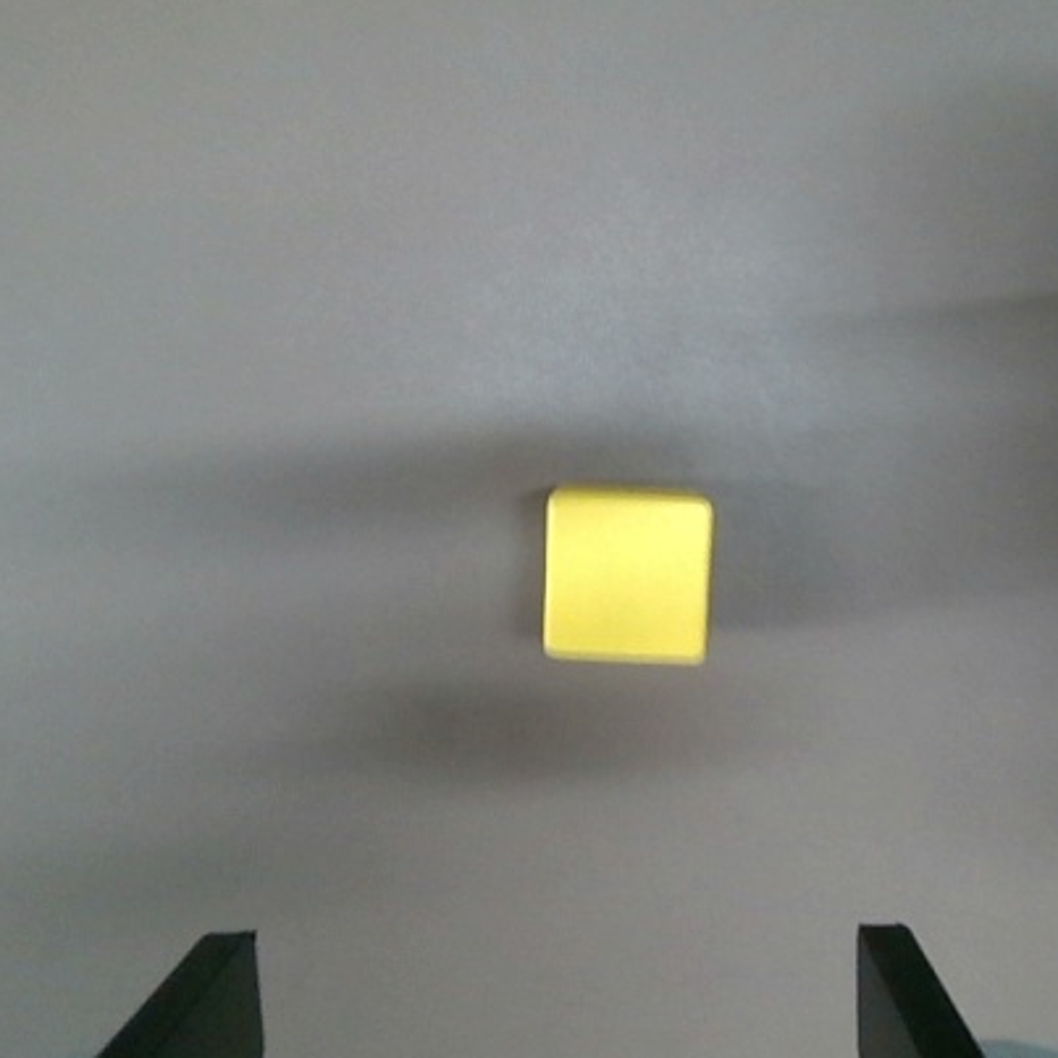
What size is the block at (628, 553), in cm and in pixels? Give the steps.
True size: about 5.4 cm
Opposite edges: (624, 664), (631, 485)
Size in pixels = sqrt((631 - 624)^2 + (664 - 485)^2) = 179 px
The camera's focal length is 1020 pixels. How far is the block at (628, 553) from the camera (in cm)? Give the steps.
Depth = focal length * true size / size in pixels = 1020 * 5.4 / 179 = 30.8 cm
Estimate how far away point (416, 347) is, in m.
0.342
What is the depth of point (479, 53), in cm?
32.9
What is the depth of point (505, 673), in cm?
35.9
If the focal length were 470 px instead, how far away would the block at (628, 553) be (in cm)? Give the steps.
Depth = focal length * true size / size in pixels = 470 * 5.4 / 179 = 14.2 cm
